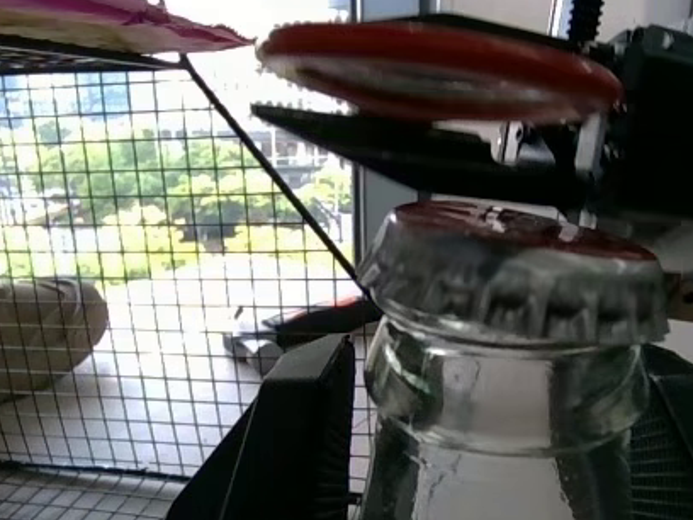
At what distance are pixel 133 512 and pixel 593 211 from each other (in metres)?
0.272

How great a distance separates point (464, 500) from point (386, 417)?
0.013m

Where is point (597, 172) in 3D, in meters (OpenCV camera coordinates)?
(0.052, -0.018, 0.137)

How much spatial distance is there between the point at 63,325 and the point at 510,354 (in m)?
0.463

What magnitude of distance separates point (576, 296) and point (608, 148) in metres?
0.079

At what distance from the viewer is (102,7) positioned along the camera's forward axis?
0.184 m

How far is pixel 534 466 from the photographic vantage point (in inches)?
2.74

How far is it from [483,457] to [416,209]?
30 millimetres

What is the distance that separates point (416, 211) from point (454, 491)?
0.108 ft

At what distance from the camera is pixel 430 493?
0.074 meters

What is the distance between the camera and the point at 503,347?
67 millimetres

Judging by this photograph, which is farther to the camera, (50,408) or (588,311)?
(50,408)

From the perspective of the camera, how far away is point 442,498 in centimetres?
7.3

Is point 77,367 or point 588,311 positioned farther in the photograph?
point 77,367

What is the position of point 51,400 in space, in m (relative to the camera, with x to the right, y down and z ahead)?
(-0.189, 0.091, 0.447)

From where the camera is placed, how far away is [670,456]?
68 millimetres

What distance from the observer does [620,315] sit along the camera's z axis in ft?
0.215

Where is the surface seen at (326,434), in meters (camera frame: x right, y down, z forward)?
(-0.002, 0.020, 0.077)

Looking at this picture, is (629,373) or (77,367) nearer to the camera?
(629,373)

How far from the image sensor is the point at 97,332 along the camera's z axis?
1.666 ft

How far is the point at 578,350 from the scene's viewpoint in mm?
66
